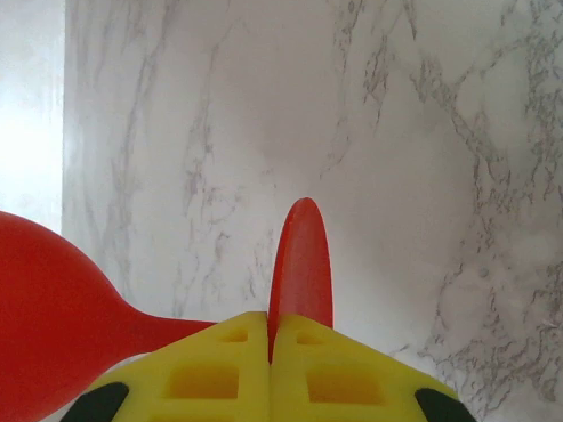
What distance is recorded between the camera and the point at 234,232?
1.003 feet

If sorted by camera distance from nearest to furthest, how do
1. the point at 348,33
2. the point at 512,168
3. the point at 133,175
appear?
the point at 512,168 → the point at 348,33 → the point at 133,175

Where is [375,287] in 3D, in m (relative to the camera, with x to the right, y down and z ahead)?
(0.046, 0.038, 0.221)

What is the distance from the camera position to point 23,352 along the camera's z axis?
0.12 meters

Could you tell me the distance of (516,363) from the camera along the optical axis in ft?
0.57

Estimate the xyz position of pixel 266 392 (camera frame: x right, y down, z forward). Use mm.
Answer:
(-2, 25, 63)

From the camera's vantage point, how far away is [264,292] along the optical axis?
0.29m

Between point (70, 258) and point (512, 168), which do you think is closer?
point (70, 258)

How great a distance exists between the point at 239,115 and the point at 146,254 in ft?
0.63

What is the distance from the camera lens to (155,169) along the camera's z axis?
1.272 ft

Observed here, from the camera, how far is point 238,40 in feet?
0.93

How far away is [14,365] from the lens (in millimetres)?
118

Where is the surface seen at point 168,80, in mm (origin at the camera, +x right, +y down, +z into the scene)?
(-92, -106, 358)

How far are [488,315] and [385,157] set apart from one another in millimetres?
80

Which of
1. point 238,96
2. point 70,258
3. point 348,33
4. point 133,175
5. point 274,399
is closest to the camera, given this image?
point 274,399

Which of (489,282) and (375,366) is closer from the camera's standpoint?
(375,366)

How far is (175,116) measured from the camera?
35.3 cm

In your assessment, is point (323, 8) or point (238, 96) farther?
point (238, 96)

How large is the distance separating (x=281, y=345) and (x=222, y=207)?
0.798 feet

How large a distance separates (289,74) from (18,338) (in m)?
0.19

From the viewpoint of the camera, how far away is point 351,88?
221mm

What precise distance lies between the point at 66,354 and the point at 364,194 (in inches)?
5.82

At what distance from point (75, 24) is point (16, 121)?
0.14m
